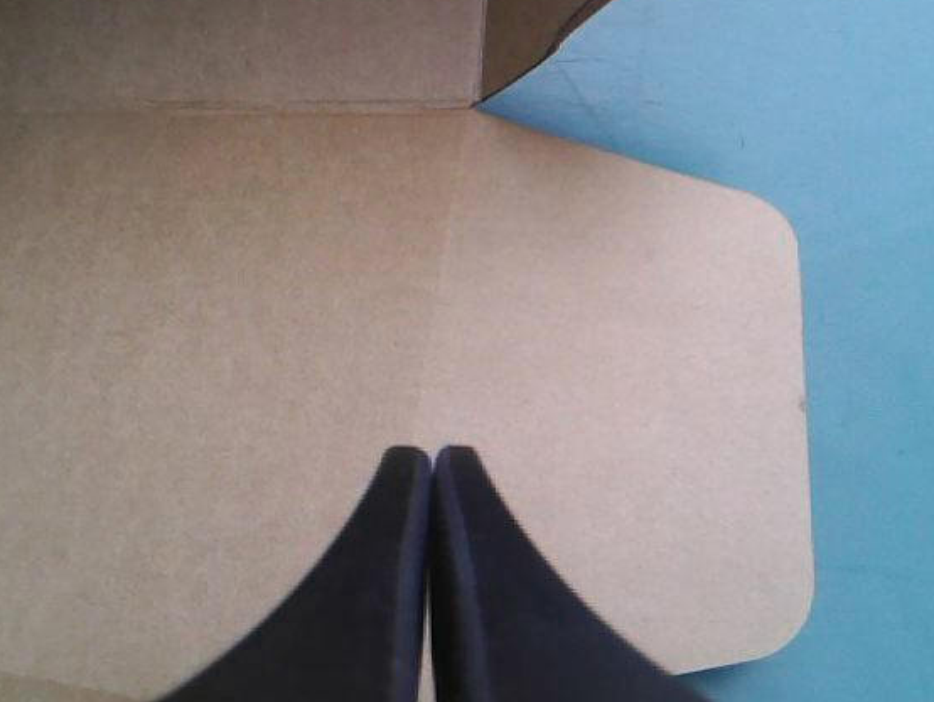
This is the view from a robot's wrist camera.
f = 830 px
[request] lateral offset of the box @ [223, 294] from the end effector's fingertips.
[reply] 0.066 meters left, approximately.
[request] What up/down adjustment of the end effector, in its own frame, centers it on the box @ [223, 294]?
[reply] You'd move 0.024 meters down.
